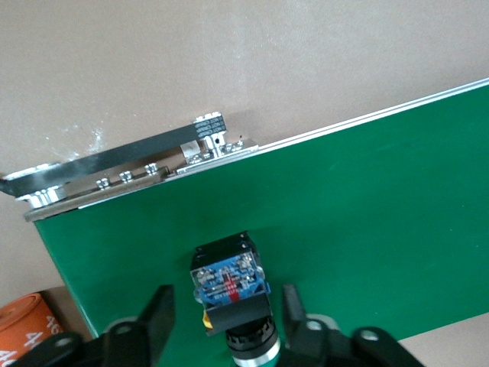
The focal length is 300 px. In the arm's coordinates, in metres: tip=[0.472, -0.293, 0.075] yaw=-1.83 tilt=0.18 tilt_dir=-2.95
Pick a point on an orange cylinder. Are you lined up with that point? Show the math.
Orange cylinder: pixel (27, 321)
Where the gripper would land: (228, 298)
Gap right in the image ≈ -0.149 m
Gap up in the image ≈ -0.047 m
Image right, in the arm's axes = (cos(yaw), sin(yaw)) = (cos(-1.83), sin(-1.83)) = (-0.256, -0.967)
Image up, in the arm's axes = (-sin(yaw), cos(yaw)) = (0.967, -0.256)
Move = gap right · image right + gap up · image up = -0.149 · (-0.256, -0.967) + (-0.047) · (0.967, -0.256) = (-0.007, 0.156) m
Target = tip + move = (0.472, -0.293) + (-0.007, 0.156) = (0.465, -0.137) m
Distance to move = √((-0.007)² + 0.156²) = 0.156 m
Lined up (within 0.02 m)? 0.156 ≥ 0.02, so no
